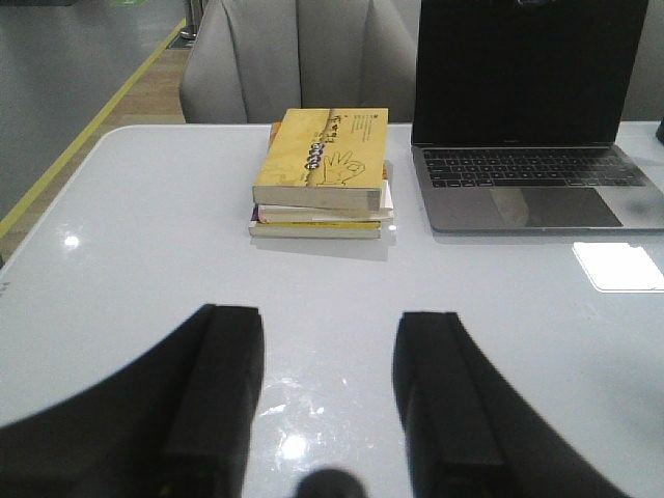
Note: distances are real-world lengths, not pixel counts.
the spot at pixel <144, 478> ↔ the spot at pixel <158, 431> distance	0.6 cm
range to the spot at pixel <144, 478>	7.1 cm
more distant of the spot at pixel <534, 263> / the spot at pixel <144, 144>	The spot at pixel <144, 144>
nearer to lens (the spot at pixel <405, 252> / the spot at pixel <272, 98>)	The spot at pixel <405, 252>
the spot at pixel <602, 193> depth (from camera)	65.3 cm
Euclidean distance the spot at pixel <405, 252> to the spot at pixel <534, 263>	14.0 cm
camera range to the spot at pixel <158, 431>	7.4 cm
